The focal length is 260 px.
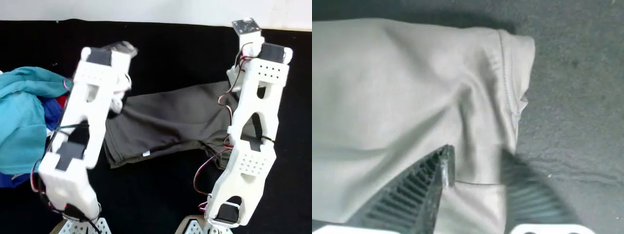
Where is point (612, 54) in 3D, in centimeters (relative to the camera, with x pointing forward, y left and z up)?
(22.3, -12.2, 5.3)

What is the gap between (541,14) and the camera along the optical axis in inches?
8.30

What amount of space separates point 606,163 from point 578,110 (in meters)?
0.059

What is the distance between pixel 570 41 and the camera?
0.714 ft

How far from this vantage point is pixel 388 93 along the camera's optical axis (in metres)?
0.166

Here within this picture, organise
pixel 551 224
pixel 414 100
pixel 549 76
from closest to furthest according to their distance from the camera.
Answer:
pixel 551 224 < pixel 414 100 < pixel 549 76

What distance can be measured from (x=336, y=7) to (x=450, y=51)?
4.06 inches

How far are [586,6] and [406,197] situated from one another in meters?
0.208

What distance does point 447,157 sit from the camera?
0.322ft

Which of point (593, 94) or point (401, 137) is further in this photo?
point (593, 94)

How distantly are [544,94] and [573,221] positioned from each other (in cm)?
16.9

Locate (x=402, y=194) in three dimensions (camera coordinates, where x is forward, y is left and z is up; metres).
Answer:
(0.078, 0.019, -0.022)

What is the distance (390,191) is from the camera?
7.8cm

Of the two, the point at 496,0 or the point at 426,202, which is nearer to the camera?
the point at 426,202

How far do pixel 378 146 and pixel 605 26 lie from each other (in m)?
0.200

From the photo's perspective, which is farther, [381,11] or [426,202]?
[381,11]

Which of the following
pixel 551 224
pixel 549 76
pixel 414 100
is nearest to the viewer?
pixel 551 224

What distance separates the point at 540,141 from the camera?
0.236 m

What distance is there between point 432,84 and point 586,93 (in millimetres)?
139

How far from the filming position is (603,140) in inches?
9.48

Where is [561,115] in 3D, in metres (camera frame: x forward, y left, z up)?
(0.232, -0.082, 0.002)

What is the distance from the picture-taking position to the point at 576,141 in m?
0.239

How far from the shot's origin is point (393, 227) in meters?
0.067
